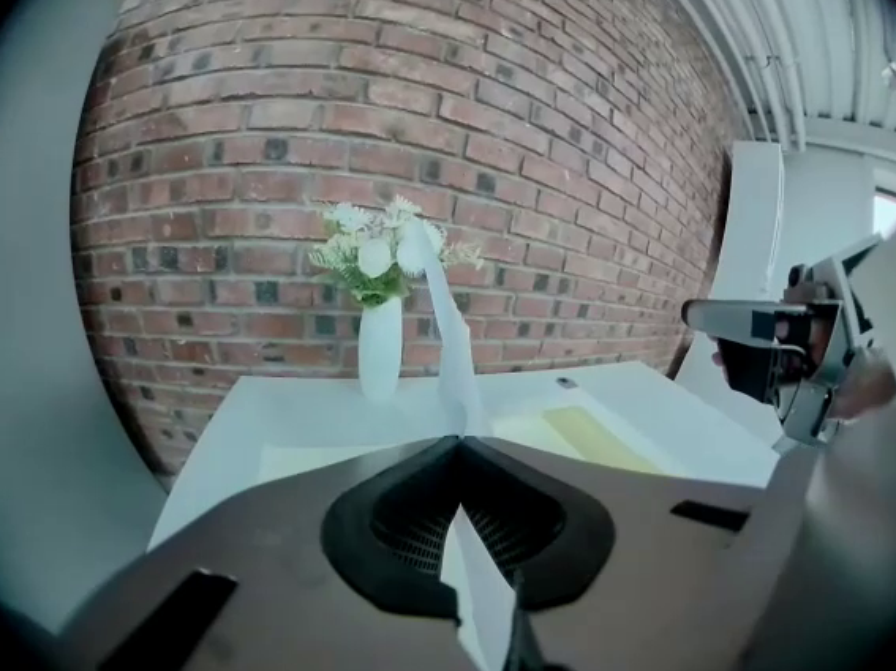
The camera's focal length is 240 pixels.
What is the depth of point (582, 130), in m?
0.41
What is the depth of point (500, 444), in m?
0.10
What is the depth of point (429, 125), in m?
0.33
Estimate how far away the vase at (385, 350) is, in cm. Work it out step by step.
True size ≈ 7.1 cm
Edges: (357, 350), (402, 350)
Size in the image = 402 − 357 = 45 px
Depth = focal length × true size ÷ size in the image = 240 × 7.1 ÷ 45 = 37.9 cm
